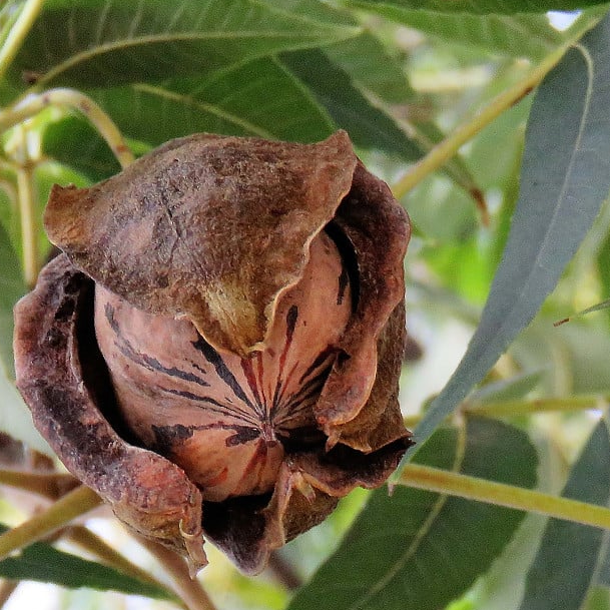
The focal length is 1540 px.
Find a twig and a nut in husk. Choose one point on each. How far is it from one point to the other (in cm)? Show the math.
Twig: at (476, 124), depth: about 16.4 cm
Nut in husk: at (222, 340), depth: about 12.2 cm
Difference across the image: about 3.4 cm
Depth difference = 16.4 - 12.2 = 4.2 cm
Distance = sqrt(difference across the image^2 + depth difference^2) = sqrt(3.4^2 + 4.2^2) = 5.4 cm
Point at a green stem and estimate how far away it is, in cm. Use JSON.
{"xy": [37, 108], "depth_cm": 16.4}
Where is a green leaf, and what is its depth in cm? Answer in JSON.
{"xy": [155, 31], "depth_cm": 16.8}
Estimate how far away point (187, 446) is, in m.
0.13
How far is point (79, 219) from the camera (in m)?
0.13
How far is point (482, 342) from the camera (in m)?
0.14
